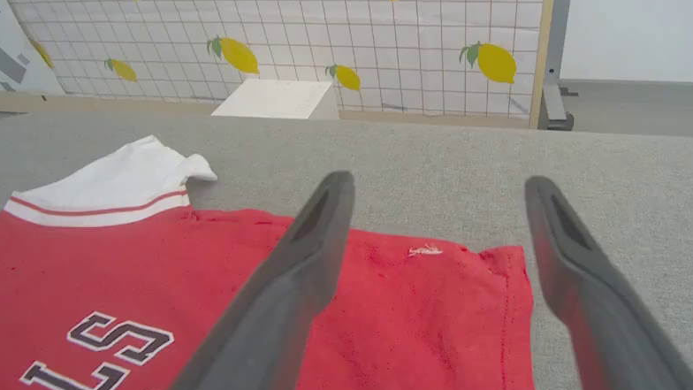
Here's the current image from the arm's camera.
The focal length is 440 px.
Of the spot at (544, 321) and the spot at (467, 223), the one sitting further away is the spot at (467, 223).
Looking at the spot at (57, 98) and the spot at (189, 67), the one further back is the spot at (57, 98).
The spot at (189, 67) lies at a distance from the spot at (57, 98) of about 19.0 in.
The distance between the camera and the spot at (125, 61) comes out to 45.8 in.
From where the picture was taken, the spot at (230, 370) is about 2.7 in away.
